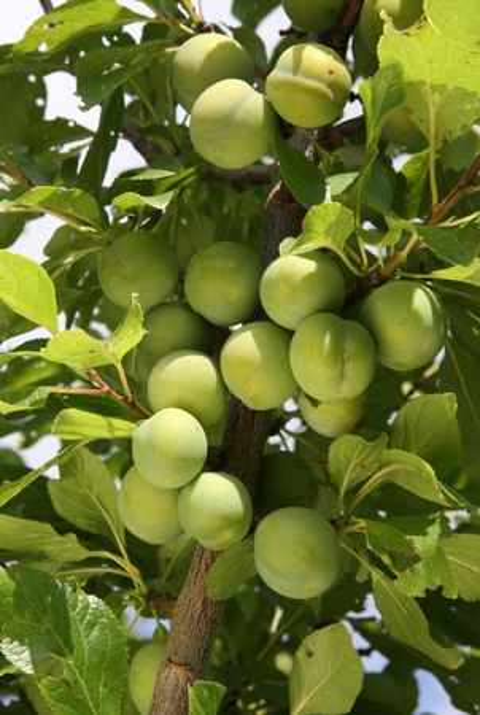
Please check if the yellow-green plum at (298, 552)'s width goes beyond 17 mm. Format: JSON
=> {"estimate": true}
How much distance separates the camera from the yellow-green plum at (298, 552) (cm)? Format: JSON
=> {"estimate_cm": 46.4}
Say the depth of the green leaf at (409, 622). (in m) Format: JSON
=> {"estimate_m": 0.505}
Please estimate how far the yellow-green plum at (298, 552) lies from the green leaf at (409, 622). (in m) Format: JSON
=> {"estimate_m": 0.073}
